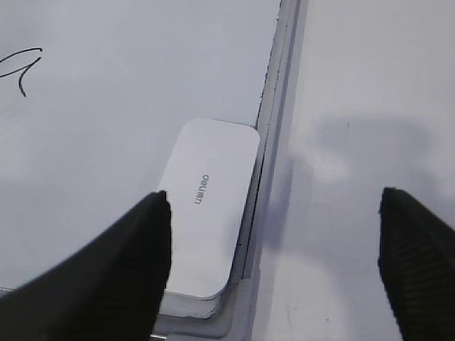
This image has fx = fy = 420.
Input: how far left or right do the fingers have to go to be in line with the eraser at x=209, y=204
Output: 4 centimetres left.
